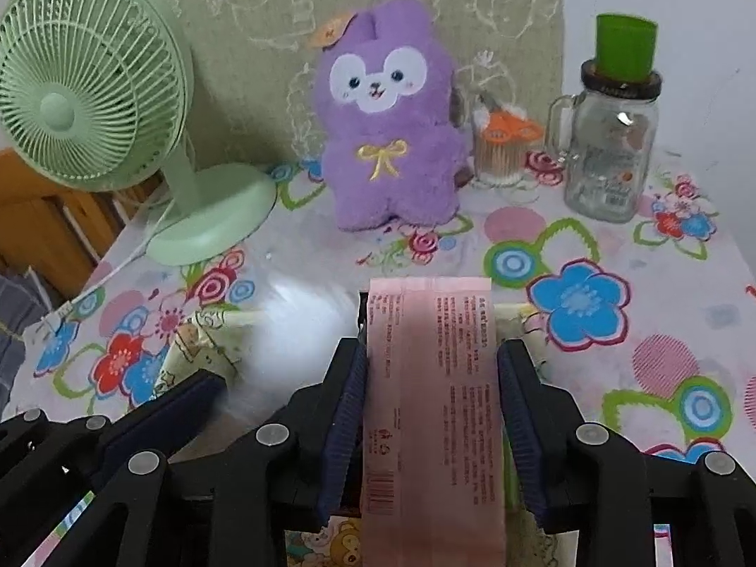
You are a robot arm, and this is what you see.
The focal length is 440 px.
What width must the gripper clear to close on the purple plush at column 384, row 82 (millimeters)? Approximately 119 mm.
